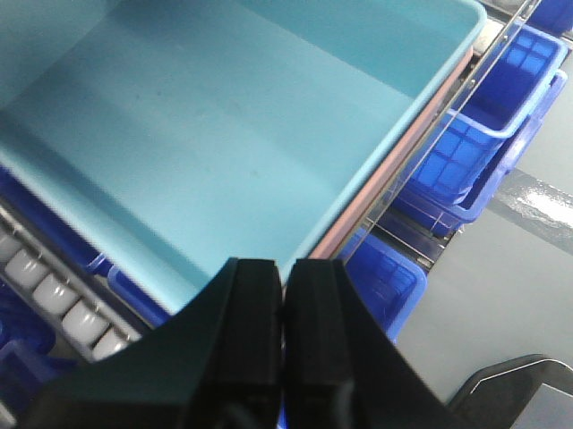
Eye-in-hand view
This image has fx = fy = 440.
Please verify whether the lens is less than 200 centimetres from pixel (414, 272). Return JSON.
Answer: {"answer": true}
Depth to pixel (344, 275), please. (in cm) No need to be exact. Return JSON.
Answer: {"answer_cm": 11}
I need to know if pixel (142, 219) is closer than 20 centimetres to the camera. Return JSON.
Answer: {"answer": false}
